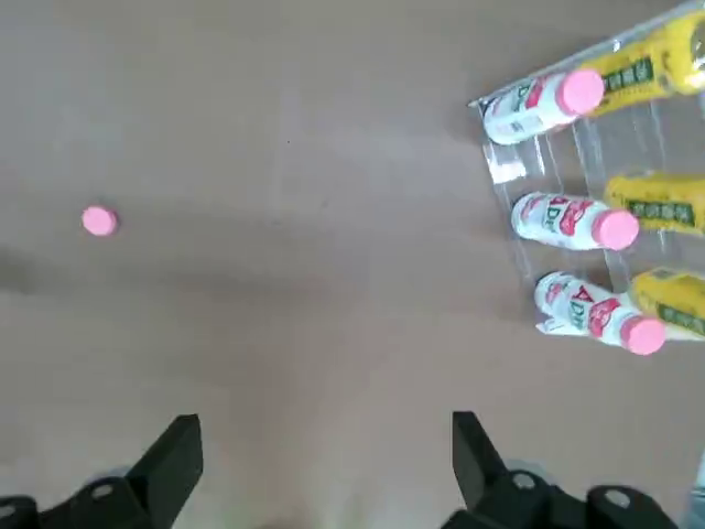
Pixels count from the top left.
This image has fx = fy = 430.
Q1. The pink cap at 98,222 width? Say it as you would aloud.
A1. five centimetres

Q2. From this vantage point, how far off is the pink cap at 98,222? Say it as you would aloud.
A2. fifty-eight centimetres

